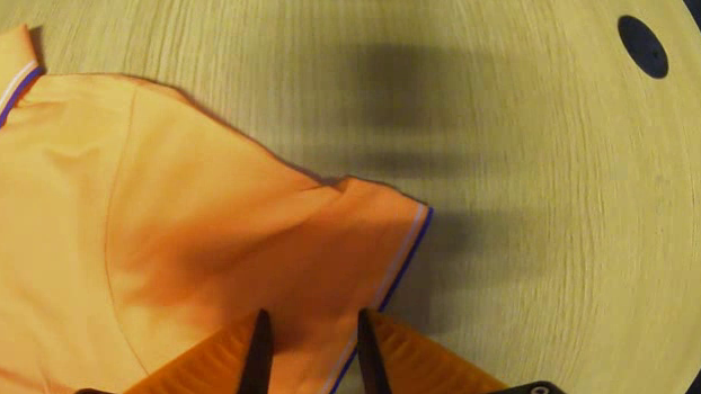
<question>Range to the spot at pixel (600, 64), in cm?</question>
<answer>The spot at pixel (600, 64) lies at roughly 16 cm from the camera.</answer>
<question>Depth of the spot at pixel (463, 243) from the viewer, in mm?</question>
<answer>In this image, the depth of the spot at pixel (463, 243) is roughly 144 mm.</answer>
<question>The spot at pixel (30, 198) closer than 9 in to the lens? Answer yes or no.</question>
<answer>Yes.</answer>
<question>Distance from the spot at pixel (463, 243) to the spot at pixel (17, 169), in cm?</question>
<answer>The estimated distance from the spot at pixel (463, 243) to the spot at pixel (17, 169) is 22 cm.</answer>
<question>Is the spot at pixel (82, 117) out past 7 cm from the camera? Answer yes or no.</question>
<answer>Yes.</answer>
